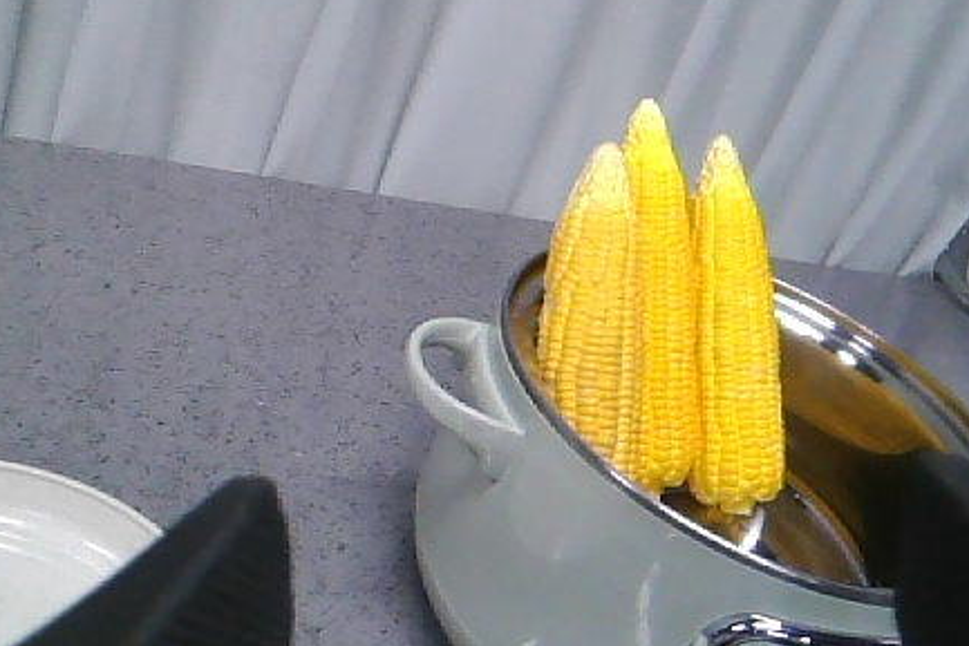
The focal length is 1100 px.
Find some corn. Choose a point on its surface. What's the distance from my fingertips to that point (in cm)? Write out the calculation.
Where the fingertips would meet: pixel (594, 539), depth ≈ 12.0 cm
Corn: pixel (739, 347), depth ≈ 50.8 cm
Ahead = object depth - fingertip depth = 50.8 - 12.0 = 38.8 cm
Right of the fingertips ≈ 6.8 cm
Down from the fingertips ≈ 0.9 cm
Distance = √(ahead² + right² + down²) = √(38.8² + 6.8² + 0.9²) = 39.4 cm
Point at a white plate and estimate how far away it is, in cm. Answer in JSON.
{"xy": [7, 544], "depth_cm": 41.5}
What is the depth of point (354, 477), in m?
0.534
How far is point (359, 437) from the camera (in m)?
0.561
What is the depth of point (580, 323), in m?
0.450
